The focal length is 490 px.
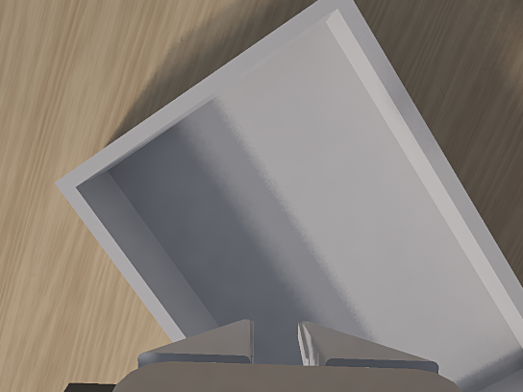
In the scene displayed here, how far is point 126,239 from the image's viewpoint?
0.235 m

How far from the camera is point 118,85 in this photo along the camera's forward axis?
0.834ft

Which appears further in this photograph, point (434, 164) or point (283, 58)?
point (283, 58)

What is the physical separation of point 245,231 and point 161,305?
6.2cm

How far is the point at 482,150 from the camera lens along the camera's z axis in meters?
0.258

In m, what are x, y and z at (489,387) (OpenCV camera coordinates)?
(0.129, 0.109, 0.283)

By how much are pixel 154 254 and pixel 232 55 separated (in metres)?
0.111

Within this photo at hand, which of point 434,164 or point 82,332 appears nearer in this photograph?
point 434,164

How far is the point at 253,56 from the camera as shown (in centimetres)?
20.5

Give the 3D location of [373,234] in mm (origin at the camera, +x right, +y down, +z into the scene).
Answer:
(60, 21, 266)

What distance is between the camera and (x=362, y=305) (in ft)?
0.903

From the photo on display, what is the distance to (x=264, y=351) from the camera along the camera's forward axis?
28.3cm

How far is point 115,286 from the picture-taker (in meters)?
0.279

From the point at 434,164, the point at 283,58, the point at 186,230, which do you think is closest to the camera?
the point at 434,164

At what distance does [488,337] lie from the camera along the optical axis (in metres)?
0.278

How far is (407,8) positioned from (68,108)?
18.1cm

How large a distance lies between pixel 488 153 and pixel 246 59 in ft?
0.458
